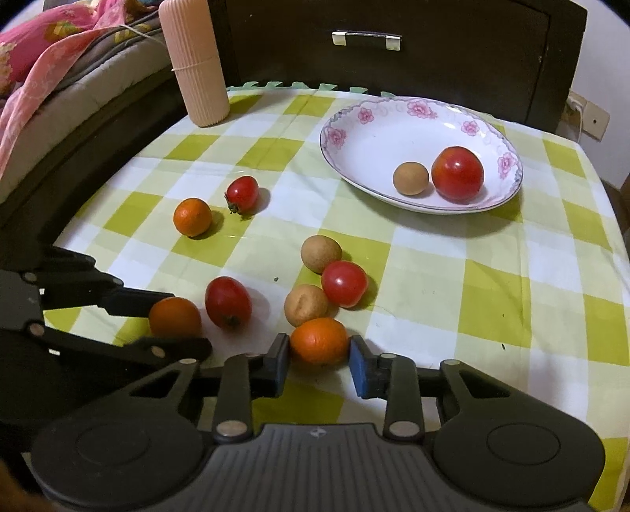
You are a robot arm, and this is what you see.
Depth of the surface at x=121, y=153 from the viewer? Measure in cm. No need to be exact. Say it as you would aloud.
Thirty-two centimetres.
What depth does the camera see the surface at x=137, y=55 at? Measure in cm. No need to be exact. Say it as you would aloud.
Twenty-seven centimetres.
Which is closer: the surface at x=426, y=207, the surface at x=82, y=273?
The surface at x=82, y=273.
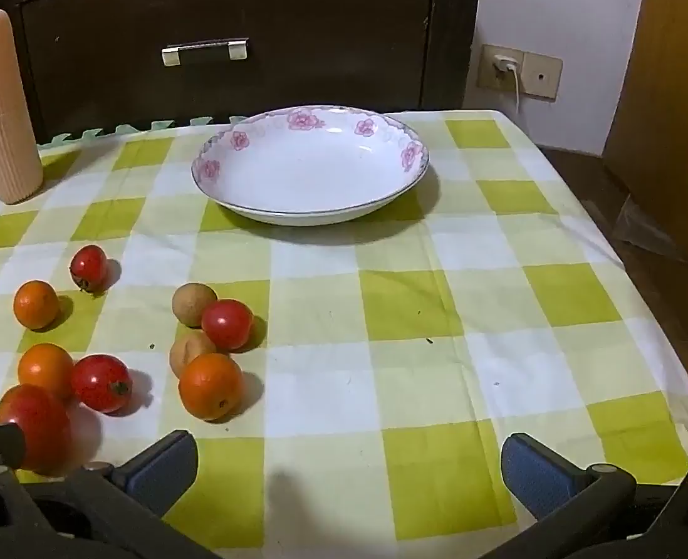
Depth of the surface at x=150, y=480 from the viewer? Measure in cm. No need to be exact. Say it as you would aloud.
Ten centimetres.
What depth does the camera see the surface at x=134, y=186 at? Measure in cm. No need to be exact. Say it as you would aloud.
Thirty-nine centimetres.
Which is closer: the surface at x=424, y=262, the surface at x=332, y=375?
The surface at x=332, y=375.
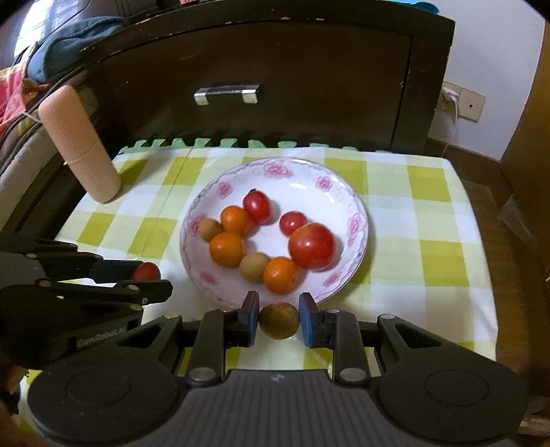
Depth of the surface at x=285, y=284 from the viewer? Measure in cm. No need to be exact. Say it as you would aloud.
Twenty-one centimetres.
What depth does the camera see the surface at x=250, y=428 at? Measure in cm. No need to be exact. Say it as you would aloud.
Four centimetres.
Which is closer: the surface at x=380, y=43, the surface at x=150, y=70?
The surface at x=380, y=43.
